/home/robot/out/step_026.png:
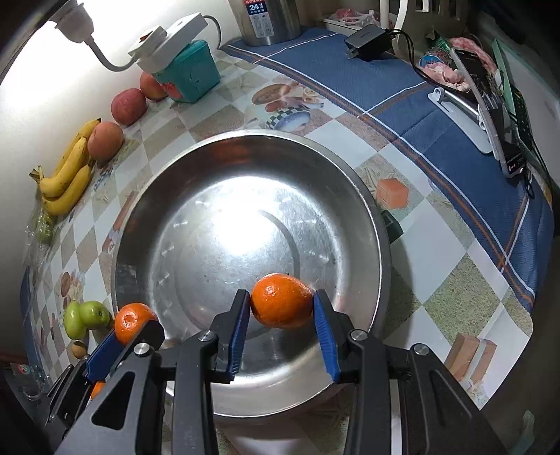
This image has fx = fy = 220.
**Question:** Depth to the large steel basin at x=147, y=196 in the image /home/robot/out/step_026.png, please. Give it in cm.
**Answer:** Around 18.1cm

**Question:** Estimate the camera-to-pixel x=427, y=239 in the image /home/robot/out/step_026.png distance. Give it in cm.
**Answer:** Around 14.6cm

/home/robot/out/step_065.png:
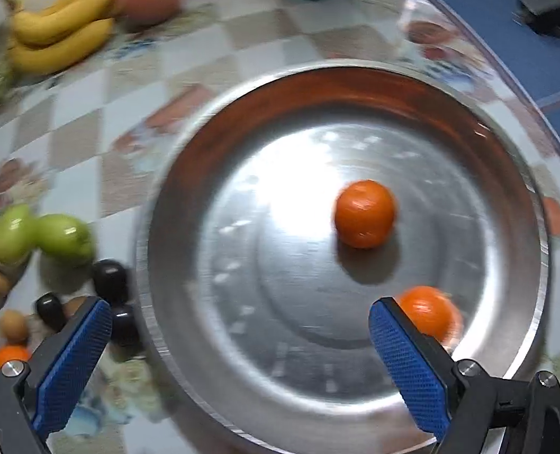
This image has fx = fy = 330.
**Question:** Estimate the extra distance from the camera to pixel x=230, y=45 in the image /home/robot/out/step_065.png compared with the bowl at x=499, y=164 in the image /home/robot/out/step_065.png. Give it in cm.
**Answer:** Around 9.0cm

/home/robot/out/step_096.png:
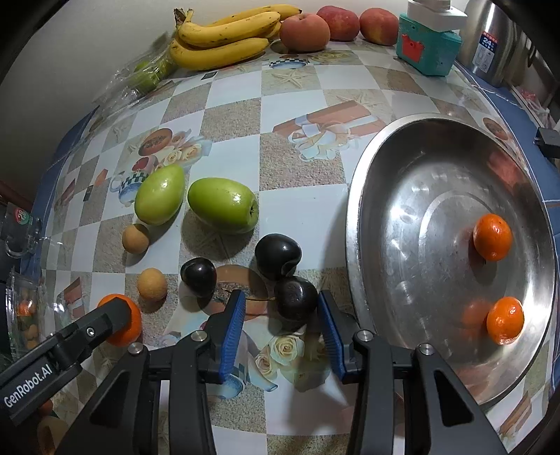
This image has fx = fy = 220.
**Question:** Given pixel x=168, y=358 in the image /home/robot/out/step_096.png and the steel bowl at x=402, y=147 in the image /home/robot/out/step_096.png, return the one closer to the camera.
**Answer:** Pixel x=168, y=358 in the image /home/robot/out/step_096.png

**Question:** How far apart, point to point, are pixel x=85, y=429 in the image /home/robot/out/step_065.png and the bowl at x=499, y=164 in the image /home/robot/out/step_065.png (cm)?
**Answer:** Around 31.6cm

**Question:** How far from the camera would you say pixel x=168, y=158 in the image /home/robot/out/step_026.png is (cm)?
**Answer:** Around 22.6cm

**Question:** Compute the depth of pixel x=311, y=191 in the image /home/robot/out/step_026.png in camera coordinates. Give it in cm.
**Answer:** Around 17.4cm

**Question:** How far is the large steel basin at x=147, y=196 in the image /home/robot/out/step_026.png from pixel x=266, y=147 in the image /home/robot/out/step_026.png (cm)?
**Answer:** Around 12.5cm

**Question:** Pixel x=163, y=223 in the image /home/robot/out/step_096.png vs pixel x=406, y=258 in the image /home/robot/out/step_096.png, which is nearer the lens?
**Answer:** Pixel x=406, y=258 in the image /home/robot/out/step_096.png

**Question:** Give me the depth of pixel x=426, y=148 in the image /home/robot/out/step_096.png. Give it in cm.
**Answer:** Around 13.6cm

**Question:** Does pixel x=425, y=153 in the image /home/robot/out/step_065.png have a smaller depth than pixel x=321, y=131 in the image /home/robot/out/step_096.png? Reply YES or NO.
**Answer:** NO

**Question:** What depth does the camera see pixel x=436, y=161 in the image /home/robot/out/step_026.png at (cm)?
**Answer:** Around 16.2cm

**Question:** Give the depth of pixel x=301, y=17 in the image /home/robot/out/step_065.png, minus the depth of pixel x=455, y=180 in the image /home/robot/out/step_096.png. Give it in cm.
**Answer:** 13.1cm

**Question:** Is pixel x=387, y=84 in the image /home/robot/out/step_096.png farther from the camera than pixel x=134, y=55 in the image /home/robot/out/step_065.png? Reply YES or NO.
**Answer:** NO

